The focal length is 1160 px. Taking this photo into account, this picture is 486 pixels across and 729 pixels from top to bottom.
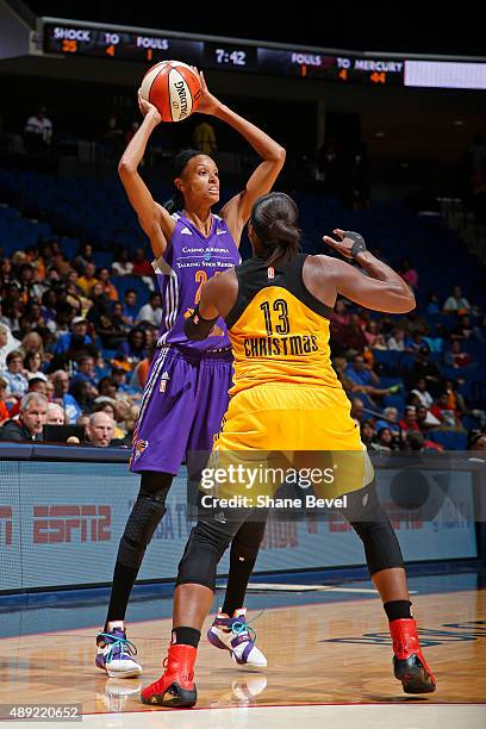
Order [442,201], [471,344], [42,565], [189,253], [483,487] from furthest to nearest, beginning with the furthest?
[442,201] → [471,344] → [483,487] → [42,565] → [189,253]

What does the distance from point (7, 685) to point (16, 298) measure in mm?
9950

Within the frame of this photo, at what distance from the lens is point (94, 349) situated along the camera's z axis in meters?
13.7

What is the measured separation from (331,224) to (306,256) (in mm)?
17519

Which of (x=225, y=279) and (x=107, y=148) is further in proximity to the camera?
(x=107, y=148)

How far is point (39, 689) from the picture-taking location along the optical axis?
173 inches

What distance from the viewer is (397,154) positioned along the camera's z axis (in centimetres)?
2748

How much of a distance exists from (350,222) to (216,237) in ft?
55.4

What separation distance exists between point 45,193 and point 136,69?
4411 mm

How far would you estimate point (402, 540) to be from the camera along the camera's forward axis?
10.9 meters

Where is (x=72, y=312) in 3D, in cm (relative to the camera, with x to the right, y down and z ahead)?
(-216, -65, 1464)

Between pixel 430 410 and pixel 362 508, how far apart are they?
43.0 feet

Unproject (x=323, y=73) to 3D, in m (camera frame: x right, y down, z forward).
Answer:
(1.41, -5.12, 20.38)

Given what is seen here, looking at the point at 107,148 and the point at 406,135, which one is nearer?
the point at 107,148

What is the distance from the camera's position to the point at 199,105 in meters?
5.62

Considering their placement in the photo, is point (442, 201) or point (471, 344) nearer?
point (471, 344)

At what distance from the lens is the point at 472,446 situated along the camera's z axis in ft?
41.7

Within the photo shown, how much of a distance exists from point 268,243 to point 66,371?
904cm

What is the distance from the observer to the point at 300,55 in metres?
20.2

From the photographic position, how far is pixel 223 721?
12.5 feet

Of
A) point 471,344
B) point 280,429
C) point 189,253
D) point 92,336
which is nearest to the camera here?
point 280,429

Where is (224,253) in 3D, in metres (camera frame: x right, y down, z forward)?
(-0.09, -0.52, 5.39)
